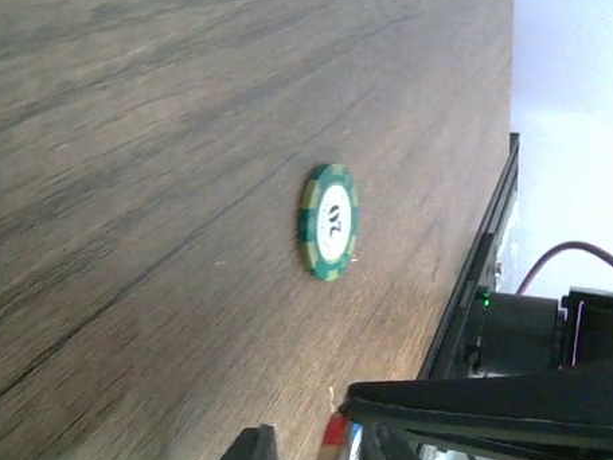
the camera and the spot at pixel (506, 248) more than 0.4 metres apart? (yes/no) yes
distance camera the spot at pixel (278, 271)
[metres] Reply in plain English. The spot at pixel (278, 271) sits 0.157 metres from the camera.
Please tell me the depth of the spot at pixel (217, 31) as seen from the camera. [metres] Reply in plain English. Looking through the camera, the spot at pixel (217, 31) is about 0.124 metres away.
